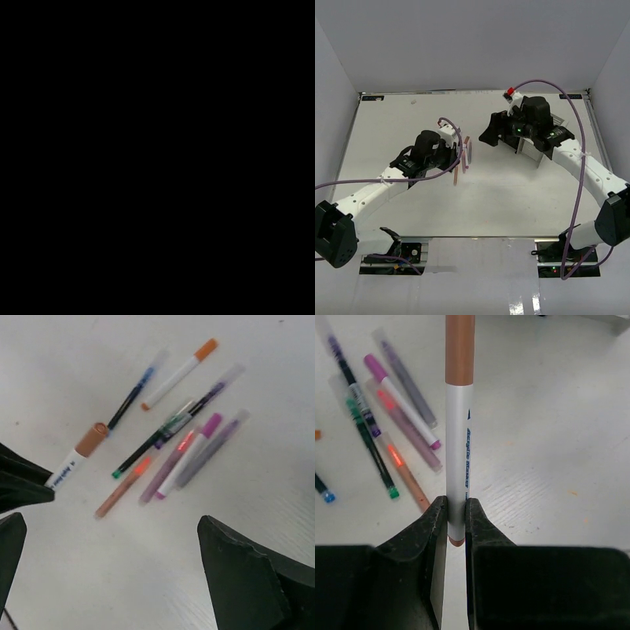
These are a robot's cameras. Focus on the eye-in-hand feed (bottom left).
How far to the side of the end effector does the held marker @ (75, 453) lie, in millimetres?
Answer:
Left: 30 mm.
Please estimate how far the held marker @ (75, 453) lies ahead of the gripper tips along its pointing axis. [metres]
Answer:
0.081 m.
